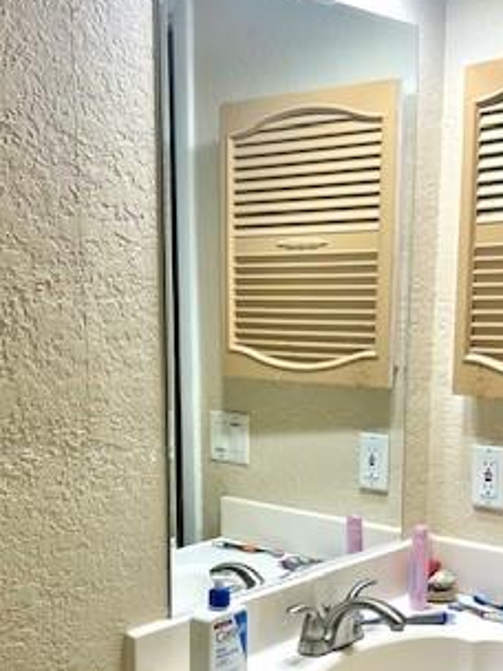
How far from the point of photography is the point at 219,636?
1.31 meters

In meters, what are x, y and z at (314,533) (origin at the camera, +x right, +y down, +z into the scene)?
(0.12, 0.36, 1.77)

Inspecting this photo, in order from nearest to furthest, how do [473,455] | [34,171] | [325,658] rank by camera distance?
[34,171] → [325,658] → [473,455]

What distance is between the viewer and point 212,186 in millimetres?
1580

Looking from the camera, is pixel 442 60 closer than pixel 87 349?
No

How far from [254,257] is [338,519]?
51cm

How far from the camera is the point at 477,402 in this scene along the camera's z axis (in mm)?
1853

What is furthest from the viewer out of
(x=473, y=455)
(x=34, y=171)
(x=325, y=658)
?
(x=473, y=455)

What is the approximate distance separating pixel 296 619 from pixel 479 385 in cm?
52

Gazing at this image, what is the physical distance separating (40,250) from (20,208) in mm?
57

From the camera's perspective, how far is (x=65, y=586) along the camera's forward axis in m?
1.30

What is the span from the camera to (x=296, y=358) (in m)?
1.75

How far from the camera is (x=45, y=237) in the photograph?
1280 millimetres

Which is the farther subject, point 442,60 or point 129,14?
point 442,60

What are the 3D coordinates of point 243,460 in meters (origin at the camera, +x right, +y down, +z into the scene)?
(-0.01, 0.21, 1.64)

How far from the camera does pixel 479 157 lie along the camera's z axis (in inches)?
68.9

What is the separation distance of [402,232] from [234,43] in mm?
489

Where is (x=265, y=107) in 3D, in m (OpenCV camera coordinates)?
(0.02, -0.36, 1.67)

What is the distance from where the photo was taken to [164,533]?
4.70 ft

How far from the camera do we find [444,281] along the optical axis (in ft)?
6.24

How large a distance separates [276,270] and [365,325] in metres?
0.21

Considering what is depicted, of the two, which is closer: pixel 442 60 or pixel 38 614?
pixel 38 614

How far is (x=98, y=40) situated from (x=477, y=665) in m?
1.14
